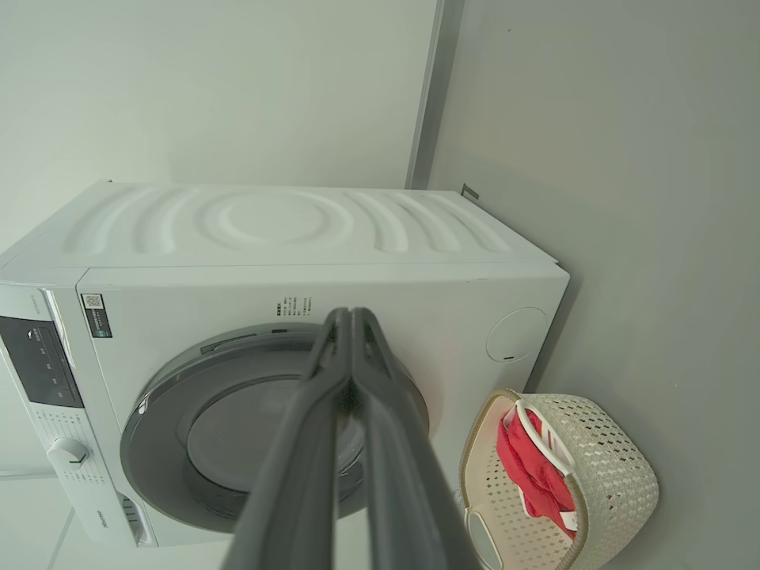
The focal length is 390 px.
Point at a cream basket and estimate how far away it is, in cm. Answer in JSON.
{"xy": [609, 473], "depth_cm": 42.6}
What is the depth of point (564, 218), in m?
0.596
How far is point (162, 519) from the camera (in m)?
0.633
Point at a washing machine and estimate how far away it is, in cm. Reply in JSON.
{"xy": [159, 299], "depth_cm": 45.3}
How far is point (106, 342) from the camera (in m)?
0.461
